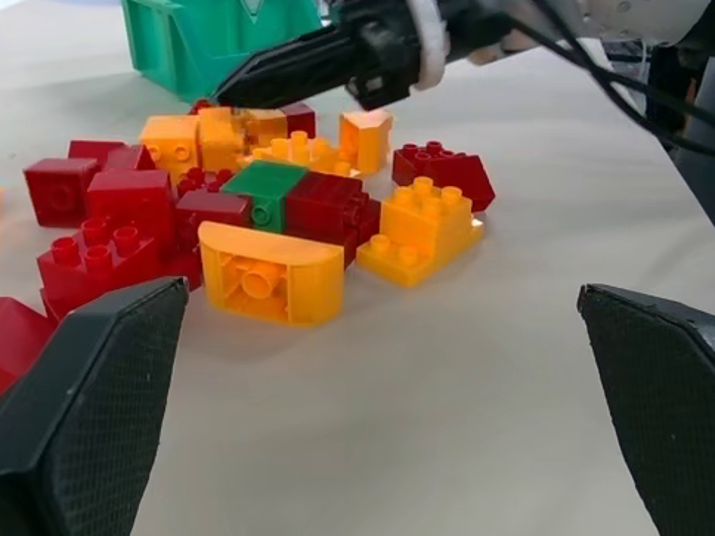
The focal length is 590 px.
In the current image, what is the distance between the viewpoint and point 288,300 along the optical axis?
23.3 centimetres

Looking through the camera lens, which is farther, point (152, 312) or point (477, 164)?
point (477, 164)

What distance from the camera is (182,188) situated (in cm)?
28.6

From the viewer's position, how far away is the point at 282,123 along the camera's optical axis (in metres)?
0.346

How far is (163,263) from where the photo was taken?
0.246 metres

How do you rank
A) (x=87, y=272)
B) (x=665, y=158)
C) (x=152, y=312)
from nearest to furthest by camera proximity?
1. (x=152, y=312)
2. (x=87, y=272)
3. (x=665, y=158)

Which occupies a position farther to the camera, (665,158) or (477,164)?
(665,158)

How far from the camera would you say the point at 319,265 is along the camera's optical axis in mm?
223

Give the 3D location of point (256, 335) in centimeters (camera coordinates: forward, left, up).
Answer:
(23.6, 4.1, -2.8)

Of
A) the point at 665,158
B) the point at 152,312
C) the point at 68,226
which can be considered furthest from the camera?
the point at 665,158

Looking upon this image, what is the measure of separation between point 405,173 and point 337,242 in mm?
87

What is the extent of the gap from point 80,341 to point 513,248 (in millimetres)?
260

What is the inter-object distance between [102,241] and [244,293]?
0.059 metres

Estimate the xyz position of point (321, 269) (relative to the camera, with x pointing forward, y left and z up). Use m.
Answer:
(0.225, 0.014, -0.001)

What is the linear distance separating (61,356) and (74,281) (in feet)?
0.519

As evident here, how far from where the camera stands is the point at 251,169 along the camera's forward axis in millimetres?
289

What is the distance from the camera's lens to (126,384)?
7.4 centimetres

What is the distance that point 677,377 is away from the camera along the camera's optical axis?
0.075 meters

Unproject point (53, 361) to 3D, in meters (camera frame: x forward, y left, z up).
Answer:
(0.066, 0.035, -0.011)

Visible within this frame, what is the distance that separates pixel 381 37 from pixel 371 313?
13.8 cm

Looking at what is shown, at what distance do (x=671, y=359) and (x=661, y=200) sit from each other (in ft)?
1.083

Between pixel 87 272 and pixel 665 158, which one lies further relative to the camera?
pixel 665 158

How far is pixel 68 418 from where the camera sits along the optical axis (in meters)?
0.060
